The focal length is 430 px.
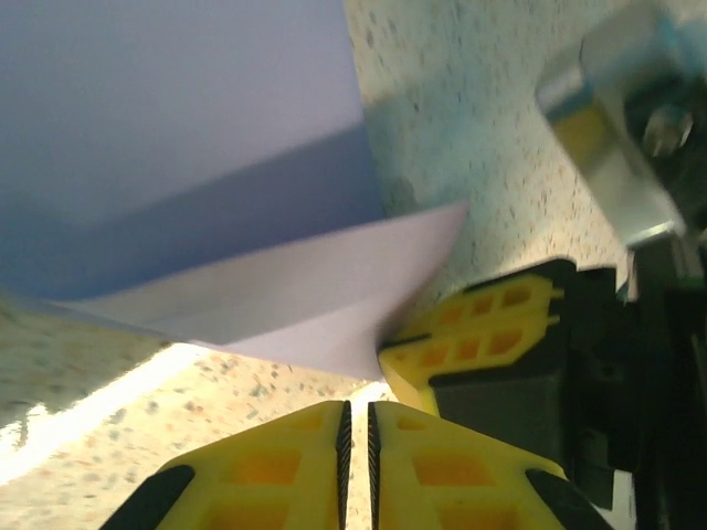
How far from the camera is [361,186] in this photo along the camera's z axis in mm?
137

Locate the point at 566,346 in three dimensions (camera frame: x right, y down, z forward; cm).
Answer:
(5.2, 2.0, 10.4)

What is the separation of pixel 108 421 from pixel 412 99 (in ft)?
0.419

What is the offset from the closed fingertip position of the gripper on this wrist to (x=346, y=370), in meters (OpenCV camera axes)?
(-0.004, 0.003, 0.057)

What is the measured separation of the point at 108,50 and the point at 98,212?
3.4 centimetres

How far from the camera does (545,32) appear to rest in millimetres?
176

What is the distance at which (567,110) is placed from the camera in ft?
0.247

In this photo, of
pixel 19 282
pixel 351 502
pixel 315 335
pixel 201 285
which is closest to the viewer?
pixel 19 282

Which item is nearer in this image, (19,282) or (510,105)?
(19,282)

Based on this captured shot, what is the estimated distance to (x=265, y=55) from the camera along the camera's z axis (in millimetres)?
109

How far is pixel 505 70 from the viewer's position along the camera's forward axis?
0.167m

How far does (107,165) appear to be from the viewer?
9.3 cm

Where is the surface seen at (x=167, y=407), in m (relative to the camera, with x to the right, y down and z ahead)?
(-0.049, 0.038, 0.114)

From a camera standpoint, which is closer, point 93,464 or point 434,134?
point 93,464

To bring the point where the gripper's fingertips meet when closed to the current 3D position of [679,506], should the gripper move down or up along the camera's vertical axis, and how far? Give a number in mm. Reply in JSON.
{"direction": "down", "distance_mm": 18}

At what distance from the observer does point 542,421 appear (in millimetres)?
105

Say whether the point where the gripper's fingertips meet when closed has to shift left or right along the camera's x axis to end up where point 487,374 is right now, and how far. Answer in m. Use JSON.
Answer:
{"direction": "right", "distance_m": 0.034}

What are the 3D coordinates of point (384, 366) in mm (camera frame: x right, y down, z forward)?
(11, 36, 152)

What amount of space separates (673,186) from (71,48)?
0.376 ft

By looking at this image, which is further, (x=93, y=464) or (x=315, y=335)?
(x=315, y=335)

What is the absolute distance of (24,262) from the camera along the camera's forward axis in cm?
8.8

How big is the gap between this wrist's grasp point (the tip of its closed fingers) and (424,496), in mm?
38

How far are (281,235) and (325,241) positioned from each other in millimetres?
15

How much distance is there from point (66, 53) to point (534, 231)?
0.620 ft

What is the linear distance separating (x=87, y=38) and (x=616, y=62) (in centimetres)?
9.8

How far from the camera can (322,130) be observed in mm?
124

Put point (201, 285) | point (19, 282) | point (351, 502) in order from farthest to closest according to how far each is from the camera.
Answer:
point (351, 502) > point (201, 285) > point (19, 282)
